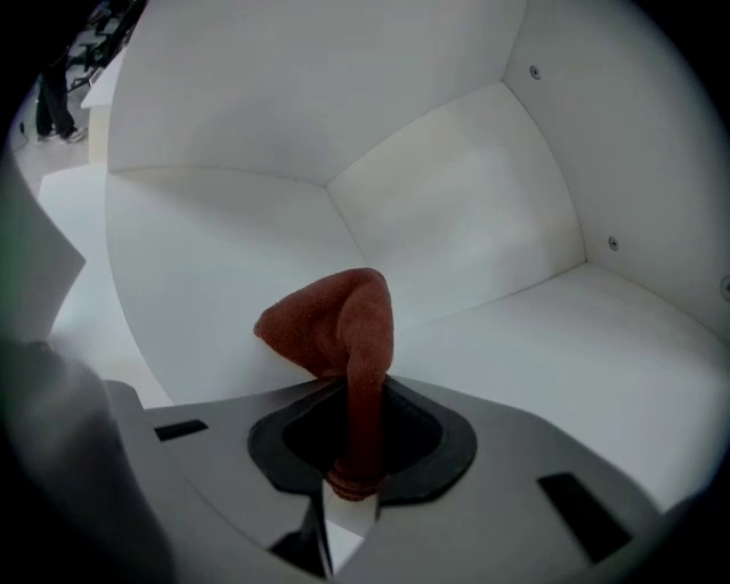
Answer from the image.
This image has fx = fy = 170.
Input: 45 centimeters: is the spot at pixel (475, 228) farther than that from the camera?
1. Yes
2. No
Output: 2
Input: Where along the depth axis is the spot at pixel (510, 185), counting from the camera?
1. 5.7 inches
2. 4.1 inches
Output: 1
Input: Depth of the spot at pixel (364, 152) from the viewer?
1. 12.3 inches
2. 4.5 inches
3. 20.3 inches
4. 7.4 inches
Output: 4
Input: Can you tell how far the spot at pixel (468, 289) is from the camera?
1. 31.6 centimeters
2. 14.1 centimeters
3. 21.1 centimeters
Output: 3
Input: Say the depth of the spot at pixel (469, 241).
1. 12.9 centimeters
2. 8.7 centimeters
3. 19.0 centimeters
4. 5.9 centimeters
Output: 3
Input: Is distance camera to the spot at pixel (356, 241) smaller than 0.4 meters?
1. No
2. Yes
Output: 2
